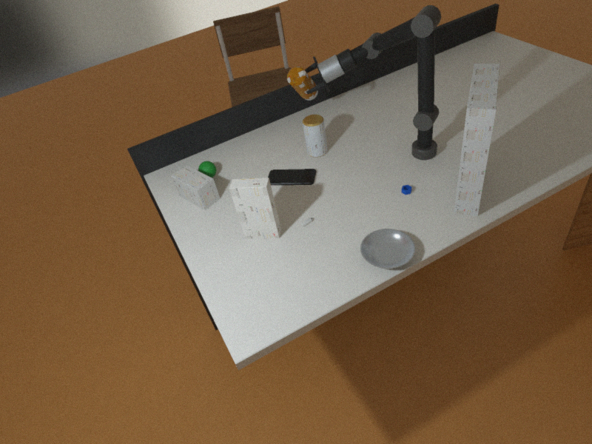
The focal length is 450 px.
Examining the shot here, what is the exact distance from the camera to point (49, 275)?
8.527ft

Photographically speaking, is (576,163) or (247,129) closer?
(576,163)

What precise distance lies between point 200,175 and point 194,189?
0.199 ft

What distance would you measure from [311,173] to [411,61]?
76.0 centimetres

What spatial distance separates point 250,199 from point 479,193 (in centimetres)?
56.2

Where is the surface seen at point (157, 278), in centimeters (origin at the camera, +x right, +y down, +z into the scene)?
(-75.5, 30.8, 245.6)

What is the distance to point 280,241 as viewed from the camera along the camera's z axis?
1.197 meters

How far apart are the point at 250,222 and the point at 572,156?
918 millimetres

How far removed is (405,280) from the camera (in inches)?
86.64

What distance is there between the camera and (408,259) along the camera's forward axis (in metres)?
1.060

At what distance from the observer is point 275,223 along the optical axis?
116.9cm

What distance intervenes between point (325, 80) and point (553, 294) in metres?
1.450

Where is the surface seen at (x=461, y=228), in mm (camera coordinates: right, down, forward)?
(416, 16, 1136)

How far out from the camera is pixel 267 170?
56.47 inches

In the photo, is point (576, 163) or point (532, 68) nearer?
point (576, 163)

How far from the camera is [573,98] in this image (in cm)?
146.7

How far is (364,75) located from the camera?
1.719 metres

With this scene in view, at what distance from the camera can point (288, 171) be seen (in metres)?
1.401

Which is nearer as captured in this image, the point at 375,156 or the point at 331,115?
the point at 375,156

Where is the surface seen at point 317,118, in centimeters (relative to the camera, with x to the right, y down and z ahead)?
(6.5, -31.9, 138.5)

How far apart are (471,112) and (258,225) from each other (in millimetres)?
575
